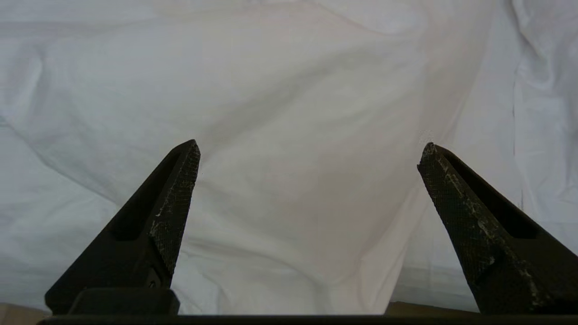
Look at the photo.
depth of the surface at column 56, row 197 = 12.4 inches.
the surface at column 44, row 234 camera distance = 12.5 inches.
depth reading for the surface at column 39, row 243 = 12.6 inches.
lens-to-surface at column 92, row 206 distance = 12.3 inches.
